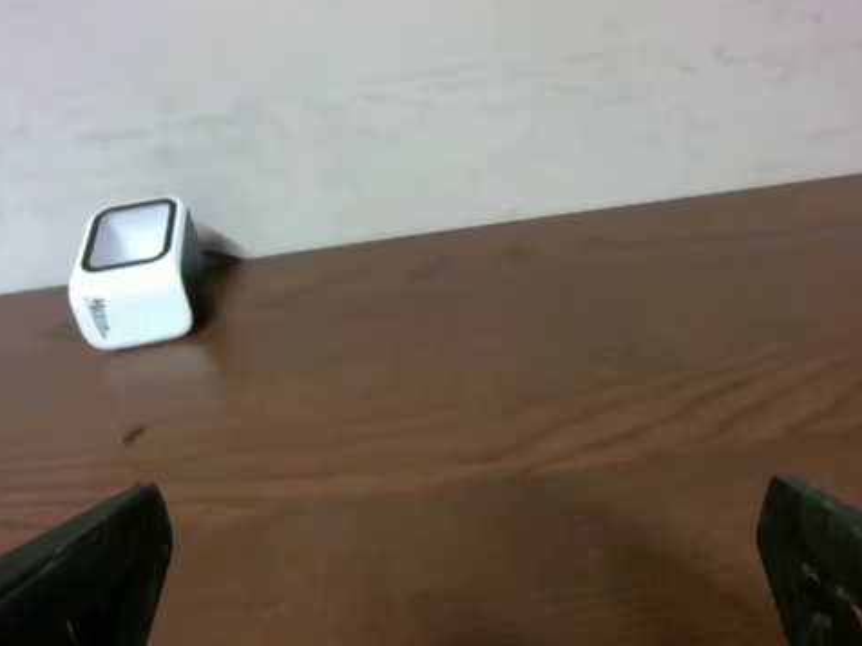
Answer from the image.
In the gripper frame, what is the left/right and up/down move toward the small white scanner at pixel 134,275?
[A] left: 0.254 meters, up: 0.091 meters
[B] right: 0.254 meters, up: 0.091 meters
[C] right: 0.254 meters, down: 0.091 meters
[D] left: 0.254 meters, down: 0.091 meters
[D] left: 0.254 meters, down: 0.091 meters

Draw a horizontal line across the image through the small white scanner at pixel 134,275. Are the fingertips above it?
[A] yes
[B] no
[B] no

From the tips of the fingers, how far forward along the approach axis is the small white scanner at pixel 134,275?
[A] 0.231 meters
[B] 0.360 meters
[B] 0.360 meters

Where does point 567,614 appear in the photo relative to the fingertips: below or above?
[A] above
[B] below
[B] below

